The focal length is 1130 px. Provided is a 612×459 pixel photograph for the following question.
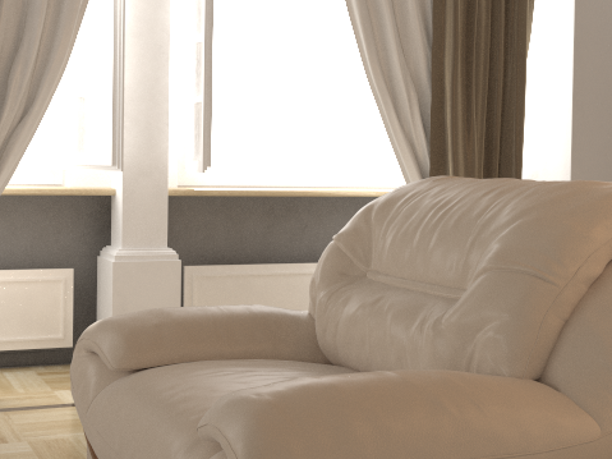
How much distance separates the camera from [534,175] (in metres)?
5.42

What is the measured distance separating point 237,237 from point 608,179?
5.87 feet

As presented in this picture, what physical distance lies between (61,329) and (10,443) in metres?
1.37

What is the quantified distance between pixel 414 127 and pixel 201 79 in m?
0.99

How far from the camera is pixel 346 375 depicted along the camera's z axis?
1.94 m

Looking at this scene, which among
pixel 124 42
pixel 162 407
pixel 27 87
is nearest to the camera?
pixel 162 407

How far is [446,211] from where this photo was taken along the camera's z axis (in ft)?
8.13

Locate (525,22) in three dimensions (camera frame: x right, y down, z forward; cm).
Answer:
(100, -94, 510)

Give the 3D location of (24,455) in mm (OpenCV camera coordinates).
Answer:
(-873, 703, 3600)

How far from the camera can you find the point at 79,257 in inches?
206

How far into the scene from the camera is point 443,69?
4991mm

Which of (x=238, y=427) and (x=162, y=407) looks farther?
(x=162, y=407)

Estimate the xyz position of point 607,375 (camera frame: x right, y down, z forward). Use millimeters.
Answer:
(530, 256, 1973)

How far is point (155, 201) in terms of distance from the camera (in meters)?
4.97

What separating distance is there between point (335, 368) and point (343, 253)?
0.32 metres

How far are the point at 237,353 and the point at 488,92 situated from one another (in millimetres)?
2804

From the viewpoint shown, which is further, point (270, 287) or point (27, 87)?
point (270, 287)

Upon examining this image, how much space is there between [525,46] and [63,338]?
8.05ft

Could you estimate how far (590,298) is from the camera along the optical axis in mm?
2078

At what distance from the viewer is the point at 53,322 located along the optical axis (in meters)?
5.09

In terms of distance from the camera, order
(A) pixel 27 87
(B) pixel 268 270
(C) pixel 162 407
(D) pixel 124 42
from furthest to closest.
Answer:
1. (B) pixel 268 270
2. (D) pixel 124 42
3. (A) pixel 27 87
4. (C) pixel 162 407

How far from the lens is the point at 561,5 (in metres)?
5.20

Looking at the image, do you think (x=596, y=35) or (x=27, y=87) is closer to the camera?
(x=27, y=87)
